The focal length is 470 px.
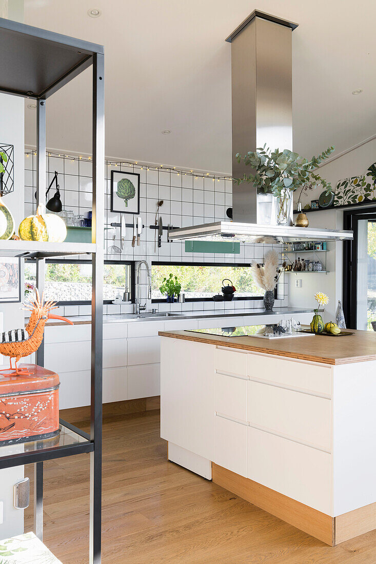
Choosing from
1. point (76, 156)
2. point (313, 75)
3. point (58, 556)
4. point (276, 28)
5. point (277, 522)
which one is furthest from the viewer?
point (76, 156)

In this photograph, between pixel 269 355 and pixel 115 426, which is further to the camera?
pixel 115 426

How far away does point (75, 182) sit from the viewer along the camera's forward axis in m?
4.56

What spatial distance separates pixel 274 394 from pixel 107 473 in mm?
1272

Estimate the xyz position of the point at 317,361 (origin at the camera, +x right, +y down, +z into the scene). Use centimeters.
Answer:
(62, 38, 226)

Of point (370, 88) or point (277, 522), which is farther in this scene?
point (370, 88)

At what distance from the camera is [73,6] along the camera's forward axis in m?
2.50

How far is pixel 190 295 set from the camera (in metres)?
5.34

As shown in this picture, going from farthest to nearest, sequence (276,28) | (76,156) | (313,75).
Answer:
1. (76,156)
2. (313,75)
3. (276,28)

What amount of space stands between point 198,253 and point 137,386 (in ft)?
5.69

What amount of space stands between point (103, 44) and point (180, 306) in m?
2.87

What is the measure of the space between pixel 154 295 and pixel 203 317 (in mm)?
655

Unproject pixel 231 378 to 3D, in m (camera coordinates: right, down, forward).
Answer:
(0.25, 0.56, 2.76)

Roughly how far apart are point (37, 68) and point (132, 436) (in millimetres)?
3103

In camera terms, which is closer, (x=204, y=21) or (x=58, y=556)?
(x=58, y=556)

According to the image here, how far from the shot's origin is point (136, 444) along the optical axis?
3.58m

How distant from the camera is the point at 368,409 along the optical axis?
91.6 inches

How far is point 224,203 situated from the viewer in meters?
5.54

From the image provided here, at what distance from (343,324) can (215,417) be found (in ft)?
4.50

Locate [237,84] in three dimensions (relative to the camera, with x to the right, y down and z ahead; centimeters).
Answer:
(33, -134, 320)

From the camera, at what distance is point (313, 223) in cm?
552

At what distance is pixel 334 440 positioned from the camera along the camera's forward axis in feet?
7.14

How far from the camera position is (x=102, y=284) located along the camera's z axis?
1.10 metres
